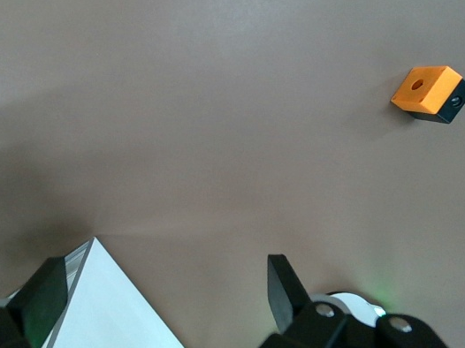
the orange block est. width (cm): 7.8
